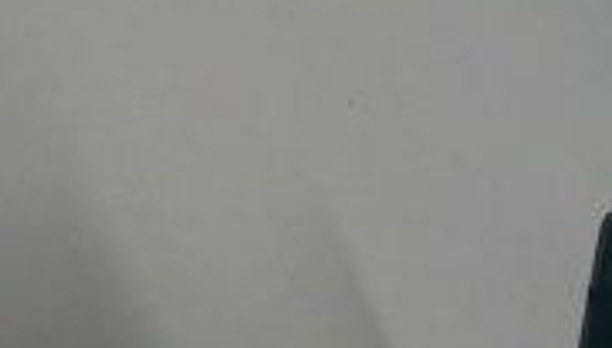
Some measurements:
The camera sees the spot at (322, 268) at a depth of 16.2 centimetres.
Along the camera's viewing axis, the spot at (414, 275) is 17.9 centimetres out.
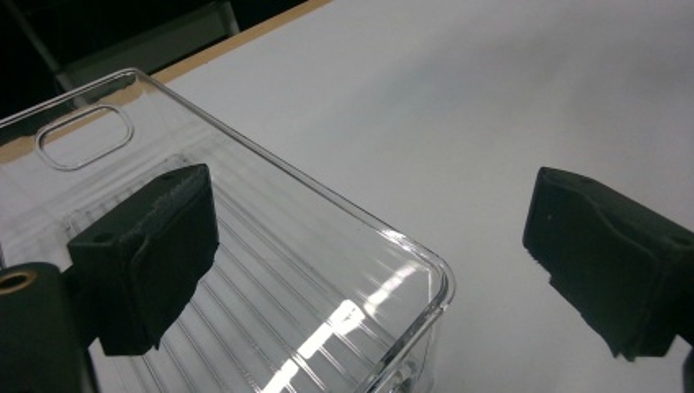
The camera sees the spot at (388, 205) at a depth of 21.8 centimetres.
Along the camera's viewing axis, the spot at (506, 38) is 36.2 centimetres out.
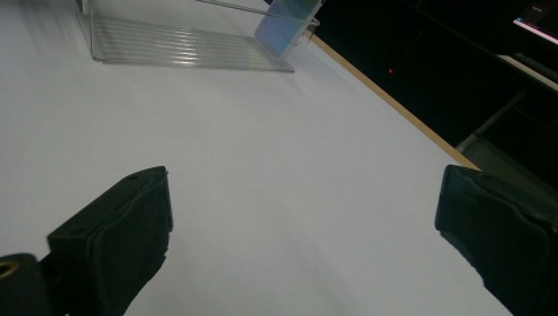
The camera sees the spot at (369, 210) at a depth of 25.9 centimetres.
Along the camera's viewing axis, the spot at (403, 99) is 181.3 centimetres out.
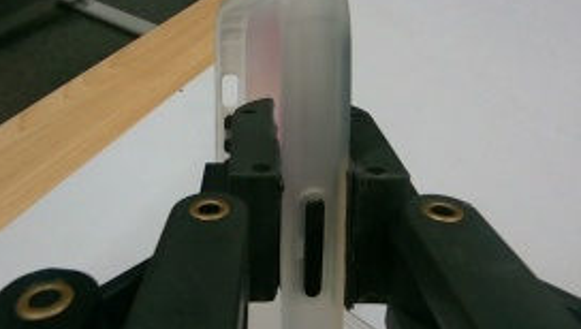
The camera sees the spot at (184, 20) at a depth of 42.3 centimetres.
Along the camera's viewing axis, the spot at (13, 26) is 158.8 centimetres out.
